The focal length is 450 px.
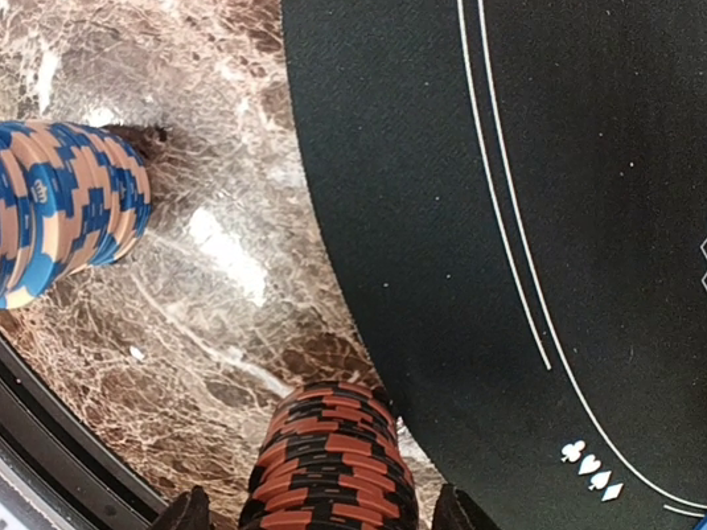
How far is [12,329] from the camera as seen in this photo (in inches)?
4.96

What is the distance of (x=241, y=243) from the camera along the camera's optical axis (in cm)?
11.8

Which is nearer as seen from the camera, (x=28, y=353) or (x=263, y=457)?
(x=263, y=457)

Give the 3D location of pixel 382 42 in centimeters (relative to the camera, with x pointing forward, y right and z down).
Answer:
(10.3, 0.8, -5.5)

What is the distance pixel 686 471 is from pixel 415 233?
14.8cm

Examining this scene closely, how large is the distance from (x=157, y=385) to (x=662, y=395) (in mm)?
167

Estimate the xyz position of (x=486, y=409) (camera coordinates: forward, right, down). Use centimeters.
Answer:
(12.7, 4.0, 4.2)

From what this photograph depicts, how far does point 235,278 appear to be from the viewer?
0.395 ft

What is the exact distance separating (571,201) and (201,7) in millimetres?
111

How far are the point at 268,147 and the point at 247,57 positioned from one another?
0.081 ft

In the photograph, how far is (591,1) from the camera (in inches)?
3.86

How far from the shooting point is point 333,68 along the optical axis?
10.5 centimetres

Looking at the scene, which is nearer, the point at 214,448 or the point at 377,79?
the point at 377,79

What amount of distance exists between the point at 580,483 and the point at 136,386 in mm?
155

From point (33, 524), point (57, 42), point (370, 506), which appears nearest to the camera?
point (370, 506)

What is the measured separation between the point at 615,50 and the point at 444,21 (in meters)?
0.049

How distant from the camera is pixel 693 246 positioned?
113mm

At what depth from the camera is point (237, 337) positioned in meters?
0.125

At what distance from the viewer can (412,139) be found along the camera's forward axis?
0.109 meters

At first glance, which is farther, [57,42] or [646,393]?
[646,393]

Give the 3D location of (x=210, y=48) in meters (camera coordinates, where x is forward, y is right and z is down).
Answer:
(0.105, -0.036, -0.057)

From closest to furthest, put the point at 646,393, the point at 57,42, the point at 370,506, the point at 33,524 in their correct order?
the point at 370,506 → the point at 57,42 → the point at 646,393 → the point at 33,524

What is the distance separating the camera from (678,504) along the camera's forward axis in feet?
0.454
